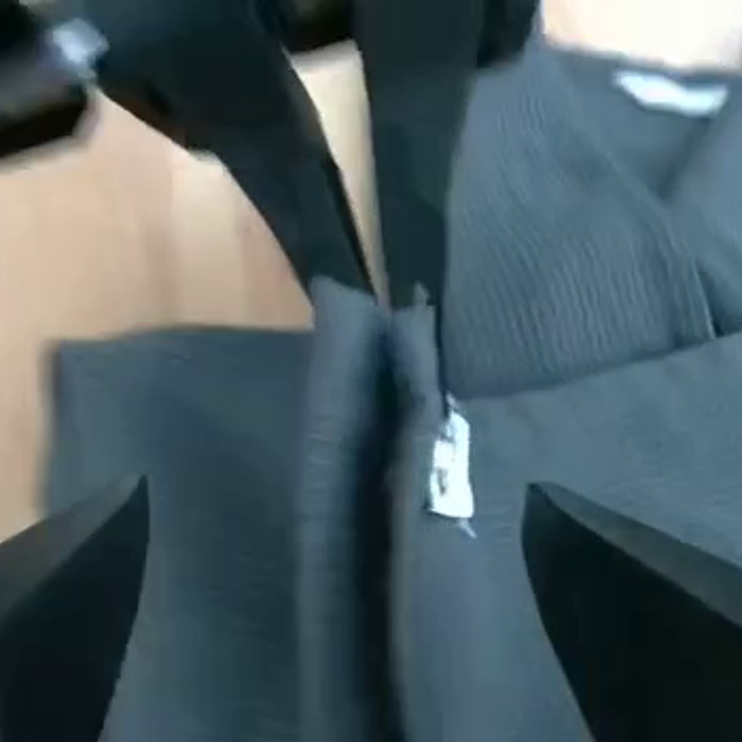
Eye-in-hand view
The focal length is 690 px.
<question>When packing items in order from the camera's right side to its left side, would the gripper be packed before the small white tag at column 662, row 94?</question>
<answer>No.</answer>
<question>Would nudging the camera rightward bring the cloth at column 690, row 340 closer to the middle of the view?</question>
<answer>Yes.</answer>
